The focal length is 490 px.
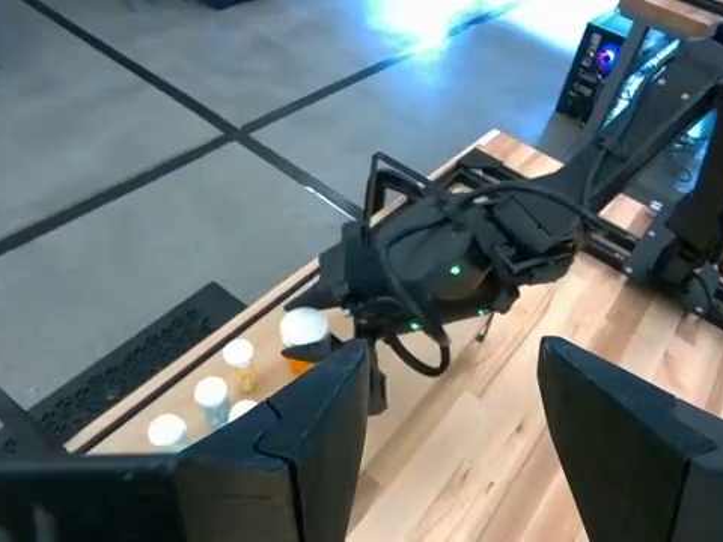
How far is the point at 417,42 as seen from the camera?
10.016 ft

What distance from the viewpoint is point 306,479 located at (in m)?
0.06

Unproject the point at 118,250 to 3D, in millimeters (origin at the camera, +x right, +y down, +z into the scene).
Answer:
(-841, -70, 1778)

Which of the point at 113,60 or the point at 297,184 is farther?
the point at 113,60

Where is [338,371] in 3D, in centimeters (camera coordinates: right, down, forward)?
(-0.4, 1.8, 8.7)

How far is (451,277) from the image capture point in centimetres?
35.2

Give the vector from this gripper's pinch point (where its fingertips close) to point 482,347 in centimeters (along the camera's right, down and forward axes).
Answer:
(13.3, 7.6, 49.7)

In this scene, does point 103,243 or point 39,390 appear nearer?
point 39,390

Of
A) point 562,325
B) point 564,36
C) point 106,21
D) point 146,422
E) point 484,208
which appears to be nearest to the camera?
point 484,208

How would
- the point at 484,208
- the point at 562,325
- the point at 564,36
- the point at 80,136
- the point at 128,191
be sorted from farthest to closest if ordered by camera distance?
the point at 564,36, the point at 80,136, the point at 128,191, the point at 562,325, the point at 484,208

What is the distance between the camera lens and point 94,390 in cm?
83.8

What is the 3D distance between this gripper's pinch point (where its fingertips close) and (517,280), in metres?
0.28

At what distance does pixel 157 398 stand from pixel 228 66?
8.351ft

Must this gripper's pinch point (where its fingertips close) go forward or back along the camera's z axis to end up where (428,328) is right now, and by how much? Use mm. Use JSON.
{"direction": "forward", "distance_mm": 275}

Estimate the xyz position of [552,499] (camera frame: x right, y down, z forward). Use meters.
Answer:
(0.197, 0.237, 0.484)

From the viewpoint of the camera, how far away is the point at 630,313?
653mm

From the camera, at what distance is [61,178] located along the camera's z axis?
6.596 feet

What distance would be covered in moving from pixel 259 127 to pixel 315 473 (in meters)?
2.41

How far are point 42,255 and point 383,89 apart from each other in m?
1.76

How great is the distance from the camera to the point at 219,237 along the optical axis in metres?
1.85

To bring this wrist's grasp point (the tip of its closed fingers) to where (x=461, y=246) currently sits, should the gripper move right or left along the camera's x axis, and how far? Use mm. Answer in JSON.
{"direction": "right", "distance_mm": 51}

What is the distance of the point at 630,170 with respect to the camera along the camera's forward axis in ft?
1.19

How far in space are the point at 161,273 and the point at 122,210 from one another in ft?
1.21

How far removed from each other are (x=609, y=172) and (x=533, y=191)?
0.212ft

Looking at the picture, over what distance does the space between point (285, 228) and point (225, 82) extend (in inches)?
44.24

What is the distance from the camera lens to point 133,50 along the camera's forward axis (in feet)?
8.94

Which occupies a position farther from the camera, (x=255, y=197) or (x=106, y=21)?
(x=106, y=21)
